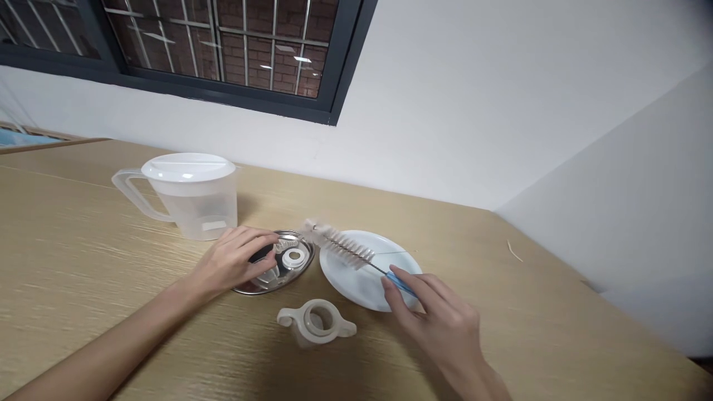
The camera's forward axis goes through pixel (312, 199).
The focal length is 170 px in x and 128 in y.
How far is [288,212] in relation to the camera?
52.2 cm

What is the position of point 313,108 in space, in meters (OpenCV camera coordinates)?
(0.004, -0.441, 0.631)

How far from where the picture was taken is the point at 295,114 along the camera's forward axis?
64.8 cm

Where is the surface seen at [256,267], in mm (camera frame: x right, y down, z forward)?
(-82, 131, 254)

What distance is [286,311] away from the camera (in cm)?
22.0

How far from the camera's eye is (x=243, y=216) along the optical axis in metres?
0.483

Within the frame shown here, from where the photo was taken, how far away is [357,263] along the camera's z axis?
25.2cm

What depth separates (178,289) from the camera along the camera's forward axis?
222 millimetres

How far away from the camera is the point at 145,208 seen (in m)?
0.322

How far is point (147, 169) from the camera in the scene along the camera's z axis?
0.264 meters

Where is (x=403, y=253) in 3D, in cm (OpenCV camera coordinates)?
(19.4, 15.1, 36.8)

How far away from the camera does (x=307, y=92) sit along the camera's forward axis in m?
1.240
